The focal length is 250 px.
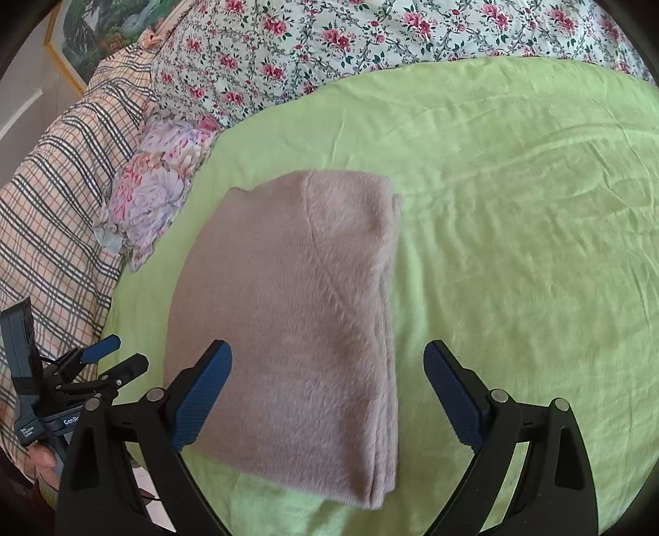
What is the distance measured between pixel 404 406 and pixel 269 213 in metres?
0.209

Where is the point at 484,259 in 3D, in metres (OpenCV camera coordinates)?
(0.126, -0.010, 0.175)

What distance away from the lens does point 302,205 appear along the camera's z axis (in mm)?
220

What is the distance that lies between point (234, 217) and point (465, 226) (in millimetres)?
248

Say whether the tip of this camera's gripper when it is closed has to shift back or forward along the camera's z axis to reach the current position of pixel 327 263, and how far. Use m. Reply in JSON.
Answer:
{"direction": "forward", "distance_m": 0.056}

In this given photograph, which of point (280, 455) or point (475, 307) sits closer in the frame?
point (280, 455)

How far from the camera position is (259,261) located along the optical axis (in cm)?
20.9

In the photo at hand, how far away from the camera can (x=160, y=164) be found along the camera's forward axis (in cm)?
50.8

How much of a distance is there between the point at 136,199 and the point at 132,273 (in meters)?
0.185

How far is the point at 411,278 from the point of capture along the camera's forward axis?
20.4cm

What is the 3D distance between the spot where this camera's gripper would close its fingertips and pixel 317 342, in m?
0.027

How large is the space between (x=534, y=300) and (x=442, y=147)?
21.1 centimetres

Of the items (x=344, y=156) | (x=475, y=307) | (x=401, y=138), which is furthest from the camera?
(x=344, y=156)

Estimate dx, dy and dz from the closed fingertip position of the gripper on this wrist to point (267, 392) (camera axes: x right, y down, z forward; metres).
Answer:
(-0.041, 0.044, 0.025)

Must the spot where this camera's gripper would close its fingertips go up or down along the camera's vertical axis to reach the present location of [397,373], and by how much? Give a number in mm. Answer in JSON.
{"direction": "down", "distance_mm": 35}

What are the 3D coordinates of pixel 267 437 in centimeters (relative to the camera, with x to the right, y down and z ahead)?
(-4.1, 11.1, 14.2)

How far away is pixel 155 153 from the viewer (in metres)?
0.501

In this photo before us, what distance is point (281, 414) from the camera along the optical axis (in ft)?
0.479

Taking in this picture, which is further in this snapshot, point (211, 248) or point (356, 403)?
point (211, 248)

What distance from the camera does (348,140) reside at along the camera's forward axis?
0.326 meters

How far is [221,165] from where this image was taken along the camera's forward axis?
0.486 meters

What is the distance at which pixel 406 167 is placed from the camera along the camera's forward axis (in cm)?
27.0

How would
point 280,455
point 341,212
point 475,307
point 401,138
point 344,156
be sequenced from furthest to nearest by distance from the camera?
point 344,156 → point 401,138 → point 341,212 → point 475,307 → point 280,455

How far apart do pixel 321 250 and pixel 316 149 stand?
229 millimetres

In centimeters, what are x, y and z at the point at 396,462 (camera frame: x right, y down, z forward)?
(4.4, 12.1, 12.5)

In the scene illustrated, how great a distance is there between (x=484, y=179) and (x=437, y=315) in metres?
0.155

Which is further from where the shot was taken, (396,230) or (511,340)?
(396,230)
